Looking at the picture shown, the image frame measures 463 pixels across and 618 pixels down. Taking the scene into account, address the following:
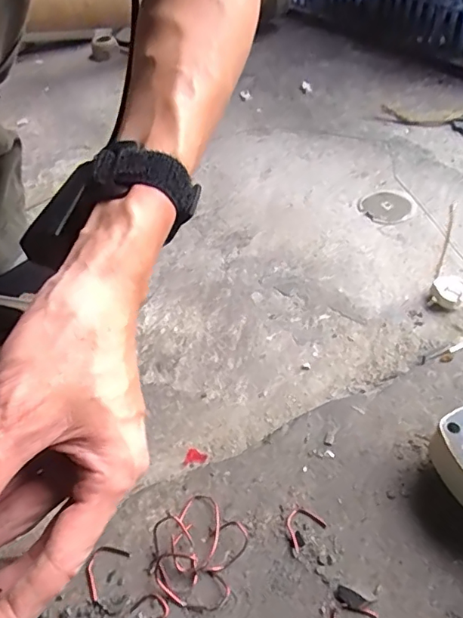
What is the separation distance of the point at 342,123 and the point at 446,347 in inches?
14.97

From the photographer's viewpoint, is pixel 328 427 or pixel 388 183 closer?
pixel 328 427

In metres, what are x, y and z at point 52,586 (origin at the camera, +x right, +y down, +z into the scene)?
(-0.069, 0.107, 0.185)

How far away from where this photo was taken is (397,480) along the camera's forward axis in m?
0.29

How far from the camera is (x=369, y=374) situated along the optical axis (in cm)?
40.0

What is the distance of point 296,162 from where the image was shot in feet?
2.02

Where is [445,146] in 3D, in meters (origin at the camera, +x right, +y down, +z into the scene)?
(0.253, -0.192, 0.615)

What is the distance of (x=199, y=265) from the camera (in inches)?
19.96

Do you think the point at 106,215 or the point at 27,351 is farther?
the point at 106,215

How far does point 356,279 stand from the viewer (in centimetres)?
47.5

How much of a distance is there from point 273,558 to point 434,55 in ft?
2.46

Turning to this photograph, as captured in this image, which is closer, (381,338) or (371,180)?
(381,338)

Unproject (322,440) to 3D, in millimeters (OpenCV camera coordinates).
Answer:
(57, 82, 309)

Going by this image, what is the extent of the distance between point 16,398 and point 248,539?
155 mm

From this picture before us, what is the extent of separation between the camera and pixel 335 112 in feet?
2.22

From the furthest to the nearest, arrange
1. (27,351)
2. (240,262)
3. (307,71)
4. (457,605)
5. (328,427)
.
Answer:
(307,71) > (240,262) > (328,427) > (457,605) > (27,351)

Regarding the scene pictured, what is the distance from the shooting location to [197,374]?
415 mm

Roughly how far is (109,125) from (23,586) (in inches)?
25.84

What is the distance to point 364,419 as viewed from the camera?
12.46 inches

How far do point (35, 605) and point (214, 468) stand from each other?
0.14 meters

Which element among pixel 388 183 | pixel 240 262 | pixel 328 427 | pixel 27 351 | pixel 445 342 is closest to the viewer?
pixel 27 351

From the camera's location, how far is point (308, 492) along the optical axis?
0.941 ft

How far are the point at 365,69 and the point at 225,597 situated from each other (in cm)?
75.4
